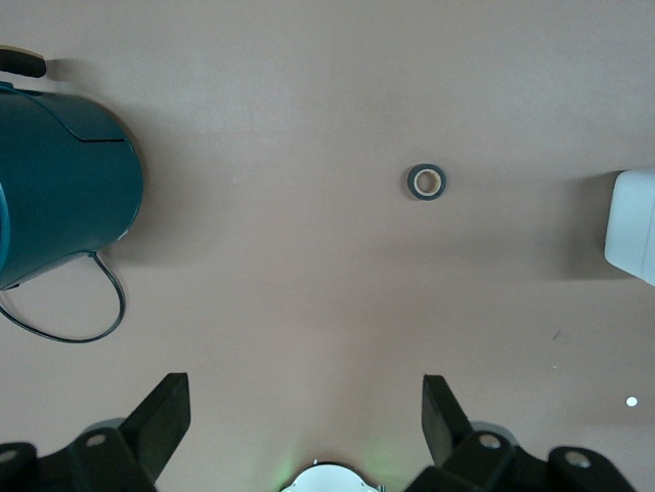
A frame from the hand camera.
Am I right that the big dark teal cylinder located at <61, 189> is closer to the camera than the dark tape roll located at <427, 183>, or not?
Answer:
Yes.
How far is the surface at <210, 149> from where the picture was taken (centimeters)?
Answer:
58.6 cm.
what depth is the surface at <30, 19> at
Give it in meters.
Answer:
0.548 m.
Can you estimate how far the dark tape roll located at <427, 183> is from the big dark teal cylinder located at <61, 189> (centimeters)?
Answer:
46.4 cm.
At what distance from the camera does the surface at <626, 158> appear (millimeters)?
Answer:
568 mm.
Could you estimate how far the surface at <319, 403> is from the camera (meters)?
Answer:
0.695 m.
